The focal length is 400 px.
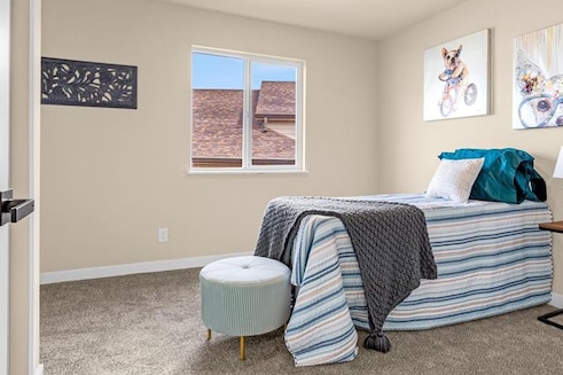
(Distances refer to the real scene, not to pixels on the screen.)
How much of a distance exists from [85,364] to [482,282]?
7.58 ft

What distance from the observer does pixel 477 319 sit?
251cm

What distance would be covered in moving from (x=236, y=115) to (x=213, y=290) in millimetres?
2303

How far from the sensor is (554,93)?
2.65 m

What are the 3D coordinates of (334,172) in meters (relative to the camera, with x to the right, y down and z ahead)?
(0.59, -0.17, 4.45)

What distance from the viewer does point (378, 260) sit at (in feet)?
7.07

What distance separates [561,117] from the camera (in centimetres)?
262

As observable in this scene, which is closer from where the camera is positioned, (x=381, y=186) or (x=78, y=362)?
(x=78, y=362)

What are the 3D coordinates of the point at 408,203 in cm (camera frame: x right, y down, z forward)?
(84, 10, 261)

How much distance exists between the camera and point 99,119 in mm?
3449

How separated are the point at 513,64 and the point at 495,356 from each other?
7.04 ft

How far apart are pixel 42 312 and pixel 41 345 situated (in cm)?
54

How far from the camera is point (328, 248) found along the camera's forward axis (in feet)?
6.80

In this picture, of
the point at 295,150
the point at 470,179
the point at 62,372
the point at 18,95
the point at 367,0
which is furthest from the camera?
the point at 295,150

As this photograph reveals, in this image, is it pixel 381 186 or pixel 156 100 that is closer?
pixel 156 100

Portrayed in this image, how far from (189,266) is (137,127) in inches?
53.3

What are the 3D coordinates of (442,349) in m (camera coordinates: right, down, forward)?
(0.86, 0.86, 2.14)

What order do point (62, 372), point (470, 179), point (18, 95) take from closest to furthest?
1. point (18, 95)
2. point (62, 372)
3. point (470, 179)

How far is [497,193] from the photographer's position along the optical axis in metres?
2.69

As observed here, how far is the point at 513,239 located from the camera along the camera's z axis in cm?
263

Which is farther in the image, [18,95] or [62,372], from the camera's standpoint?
[62,372]

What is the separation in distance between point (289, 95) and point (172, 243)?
1.92m

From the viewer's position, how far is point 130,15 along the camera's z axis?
3.49m
